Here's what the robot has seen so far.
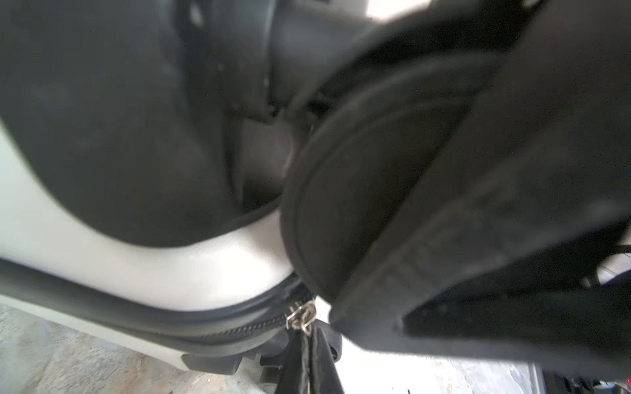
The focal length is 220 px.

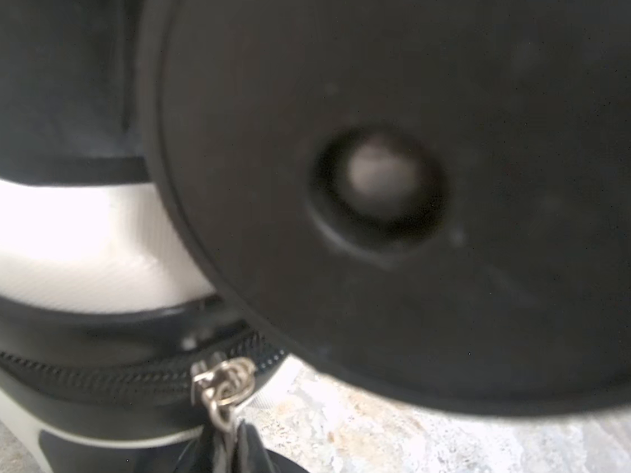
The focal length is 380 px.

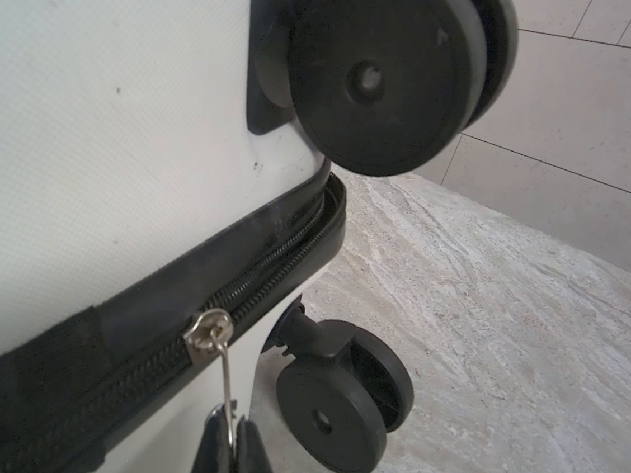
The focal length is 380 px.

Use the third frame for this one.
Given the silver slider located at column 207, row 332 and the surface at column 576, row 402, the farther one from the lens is the surface at column 576, row 402.
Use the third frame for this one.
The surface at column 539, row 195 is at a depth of 56 cm.
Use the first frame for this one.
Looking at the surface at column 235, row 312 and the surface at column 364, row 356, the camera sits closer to the surface at column 235, row 312.
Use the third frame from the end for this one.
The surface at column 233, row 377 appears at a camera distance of 17 cm.
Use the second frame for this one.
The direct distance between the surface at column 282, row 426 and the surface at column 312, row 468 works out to 2 cm.
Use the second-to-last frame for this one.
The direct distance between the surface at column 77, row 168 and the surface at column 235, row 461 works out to 6 cm.
